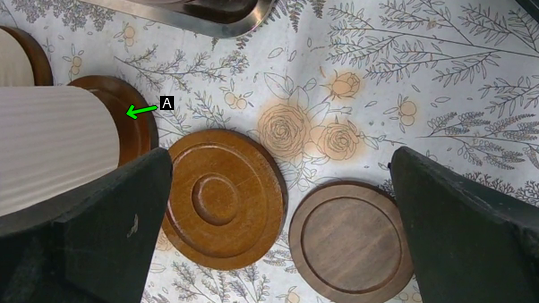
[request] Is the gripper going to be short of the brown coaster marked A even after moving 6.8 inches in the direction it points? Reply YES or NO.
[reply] NO
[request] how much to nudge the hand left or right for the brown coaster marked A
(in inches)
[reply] 4.8 inches to the left
